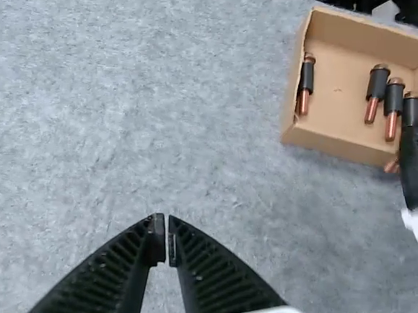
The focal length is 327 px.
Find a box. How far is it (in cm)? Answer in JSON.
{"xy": [331, 140], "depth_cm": 32.4}
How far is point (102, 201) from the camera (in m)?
0.318
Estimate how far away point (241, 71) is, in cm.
36.6
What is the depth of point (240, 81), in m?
0.363
